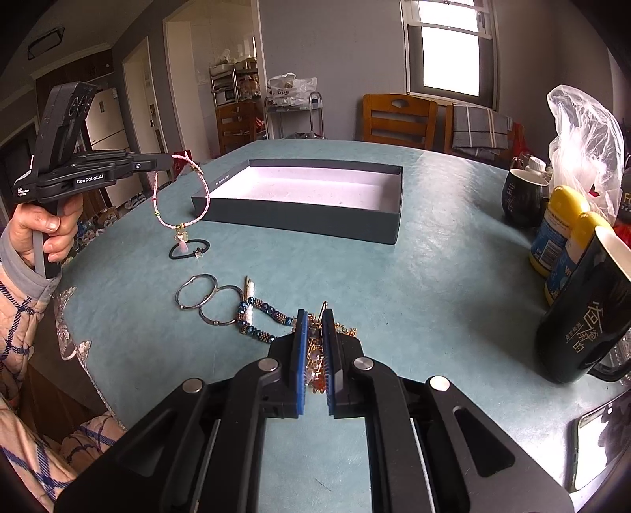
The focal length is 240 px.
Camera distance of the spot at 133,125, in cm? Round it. Approximately 219 cm.
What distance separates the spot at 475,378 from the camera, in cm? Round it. Approximately 14 cm.
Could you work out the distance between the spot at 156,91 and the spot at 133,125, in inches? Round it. Approximately 34 in.
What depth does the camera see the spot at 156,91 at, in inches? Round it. Approximately 68 in.
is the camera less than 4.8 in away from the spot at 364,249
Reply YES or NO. NO.
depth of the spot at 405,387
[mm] Approximately 66 mm.
